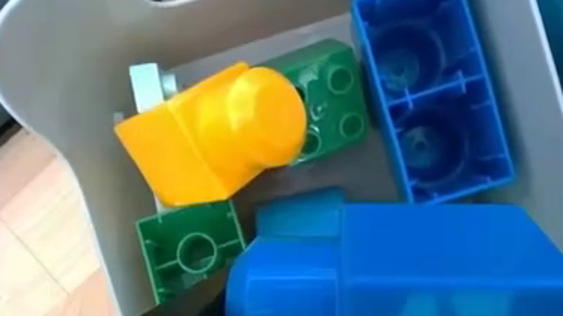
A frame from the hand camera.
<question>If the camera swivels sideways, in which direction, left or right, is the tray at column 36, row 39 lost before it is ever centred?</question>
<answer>right</answer>
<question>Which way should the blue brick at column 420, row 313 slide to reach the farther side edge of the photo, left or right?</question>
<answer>left</answer>
